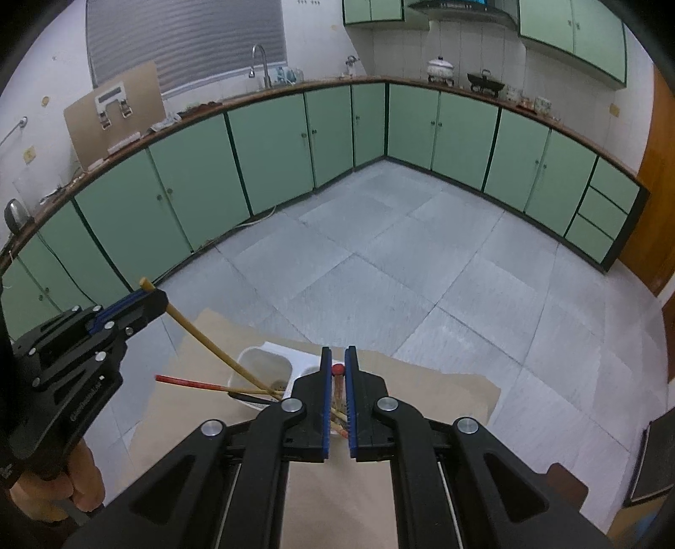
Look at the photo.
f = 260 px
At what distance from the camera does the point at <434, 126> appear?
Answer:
approximately 1609 mm
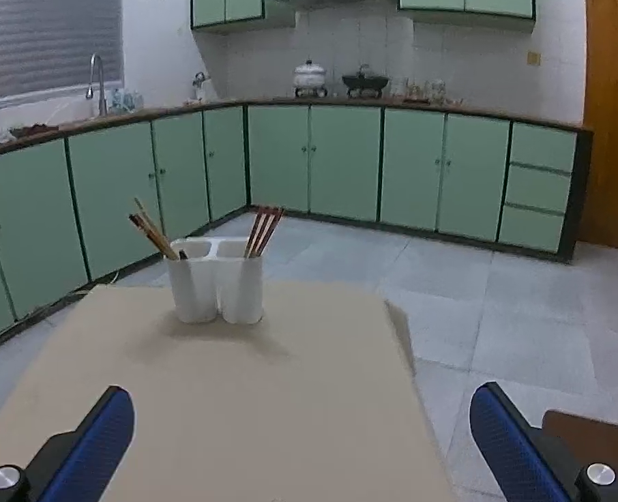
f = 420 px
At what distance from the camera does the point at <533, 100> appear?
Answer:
approximately 2330 mm
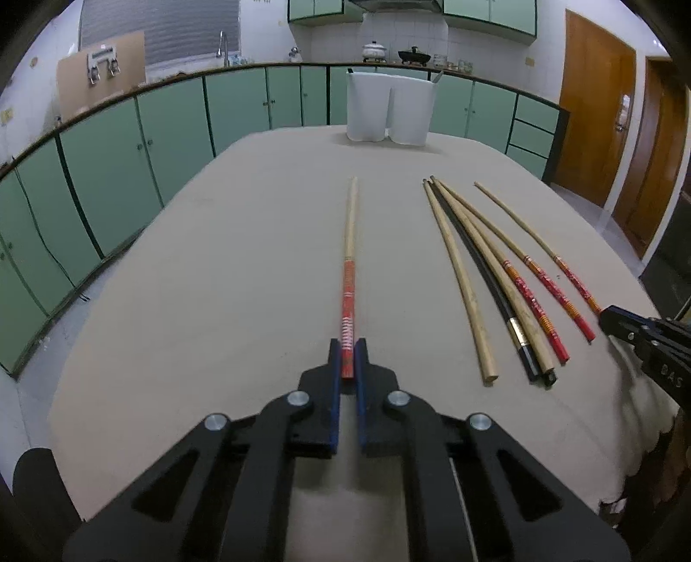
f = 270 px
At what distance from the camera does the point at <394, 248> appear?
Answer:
approximately 191 mm
